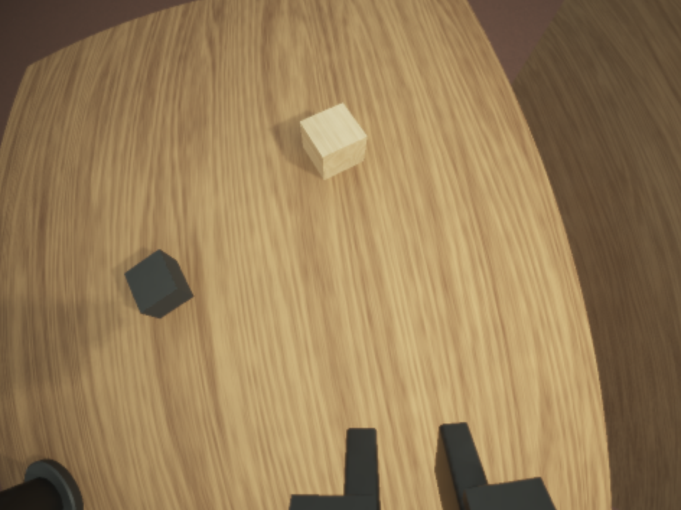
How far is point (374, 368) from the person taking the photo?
34.8 centimetres

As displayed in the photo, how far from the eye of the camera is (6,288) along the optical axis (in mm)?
365

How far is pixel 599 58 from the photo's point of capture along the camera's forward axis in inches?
20.13

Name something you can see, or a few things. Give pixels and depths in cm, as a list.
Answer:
- cube (334, 140): 35.8 cm

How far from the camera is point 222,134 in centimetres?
41.7

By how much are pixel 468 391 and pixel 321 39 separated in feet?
1.56

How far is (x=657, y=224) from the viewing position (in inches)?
18.12

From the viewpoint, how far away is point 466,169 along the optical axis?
0.41 meters

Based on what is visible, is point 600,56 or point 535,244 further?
point 600,56

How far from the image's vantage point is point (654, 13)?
35.2cm

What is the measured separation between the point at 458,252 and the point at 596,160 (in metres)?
0.46

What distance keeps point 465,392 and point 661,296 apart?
43.5 centimetres

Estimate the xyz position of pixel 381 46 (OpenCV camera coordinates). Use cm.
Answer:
(4.9, -28.5, 45.9)

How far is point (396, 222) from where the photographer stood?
388 millimetres

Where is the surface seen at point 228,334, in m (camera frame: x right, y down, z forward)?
(-0.111, 0.077, 0.355)

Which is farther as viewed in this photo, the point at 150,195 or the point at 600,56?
the point at 600,56

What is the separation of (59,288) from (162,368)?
0.17m
